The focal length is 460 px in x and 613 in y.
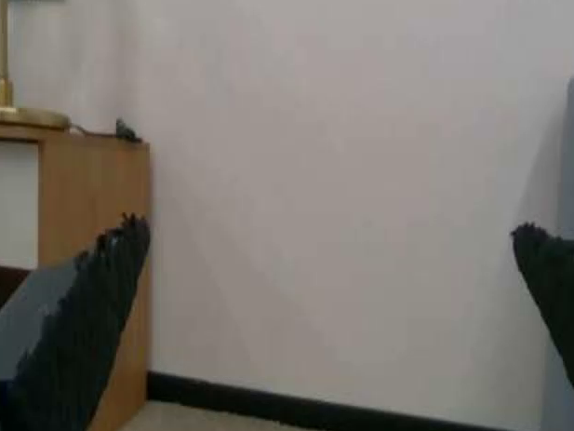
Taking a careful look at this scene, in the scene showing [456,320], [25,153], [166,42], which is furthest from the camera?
[166,42]

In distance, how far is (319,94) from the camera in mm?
949

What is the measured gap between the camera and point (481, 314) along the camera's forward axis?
886 mm

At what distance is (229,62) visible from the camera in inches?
38.99

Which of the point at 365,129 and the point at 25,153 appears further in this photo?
the point at 365,129

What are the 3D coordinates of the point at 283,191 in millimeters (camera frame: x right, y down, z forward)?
(-6, -38, 969)

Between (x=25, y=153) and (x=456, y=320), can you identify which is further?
(x=456, y=320)

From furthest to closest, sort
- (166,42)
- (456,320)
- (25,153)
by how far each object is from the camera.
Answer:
(166,42), (456,320), (25,153)

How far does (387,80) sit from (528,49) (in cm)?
26.5

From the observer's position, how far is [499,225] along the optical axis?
2.870 ft

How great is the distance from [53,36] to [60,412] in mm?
1165

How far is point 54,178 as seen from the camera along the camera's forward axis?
2.392 ft

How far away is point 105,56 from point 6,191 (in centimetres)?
41.9

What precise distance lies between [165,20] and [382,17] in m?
0.47

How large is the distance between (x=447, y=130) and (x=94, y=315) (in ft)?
2.89

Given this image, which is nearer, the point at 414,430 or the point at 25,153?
the point at 25,153

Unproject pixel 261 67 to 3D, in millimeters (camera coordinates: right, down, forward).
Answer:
(-52, -235, 975)

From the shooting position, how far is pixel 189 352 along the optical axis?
1.02 metres

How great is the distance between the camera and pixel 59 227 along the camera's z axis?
74.3 centimetres

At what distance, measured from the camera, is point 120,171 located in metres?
0.90

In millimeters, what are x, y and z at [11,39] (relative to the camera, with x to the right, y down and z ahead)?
(-655, -314, 1103)

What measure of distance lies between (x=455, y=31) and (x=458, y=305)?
1.328 feet

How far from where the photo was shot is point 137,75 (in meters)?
1.04
